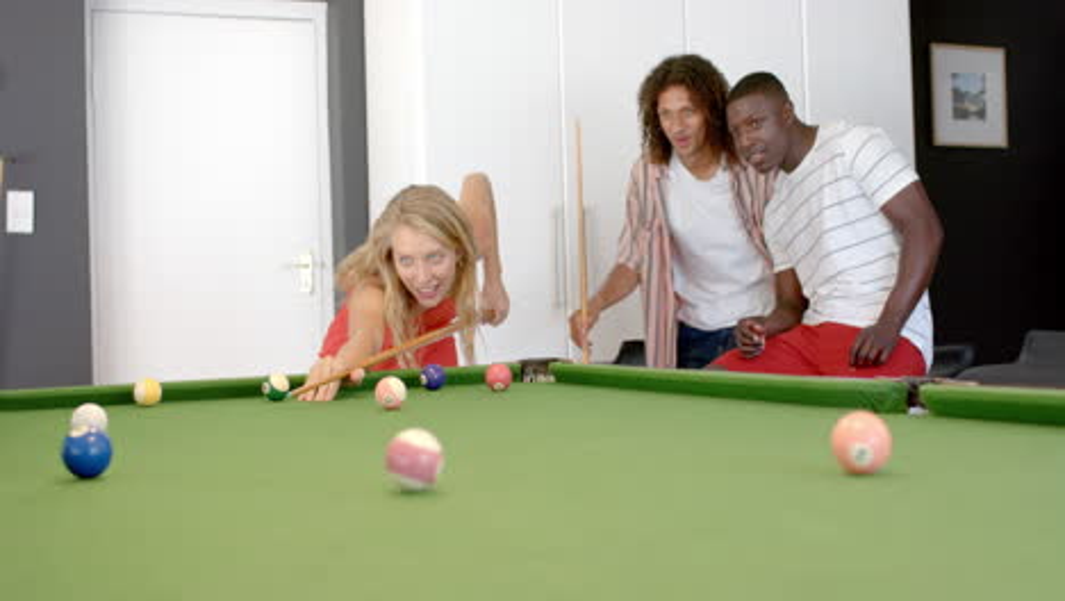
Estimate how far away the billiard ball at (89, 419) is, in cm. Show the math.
Edge pixels: (69, 418), (108, 418)
Physical size ≈ 6.5 cm
Size in pixels = 108 - 69 = 39 px
Focal length ≈ 1090 px
Depth = focal length × physical size / size in pixels = 1090 × 6.5 / 39 = 181.7 cm
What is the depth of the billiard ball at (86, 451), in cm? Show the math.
Edge pixels: (60, 454), (113, 454)
Physical size ≈ 6.4 cm
Size in pixels = 113 - 60 = 53 px
Depth = focal length × physical size / size in pixels = 1090 × 6.4 / 53 = 131.6 cm
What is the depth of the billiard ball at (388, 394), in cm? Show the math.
Edge pixels: (390, 375), (390, 410)
Physical size ≈ 6.6 cm
Size in pixels = 410 - 375 = 35 px
Depth = focal length × physical size / size in pixels = 1090 × 6.6 / 35 = 205.5 cm
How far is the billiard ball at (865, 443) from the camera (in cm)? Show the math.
Edge pixels: (860, 410), (860, 475)
Physical size ≈ 7.3 cm
Size in pixels = 475 - 410 = 65 px
Depth = focal length × physical size / size in pixels = 1090 × 7.3 / 65 = 122.4 cm
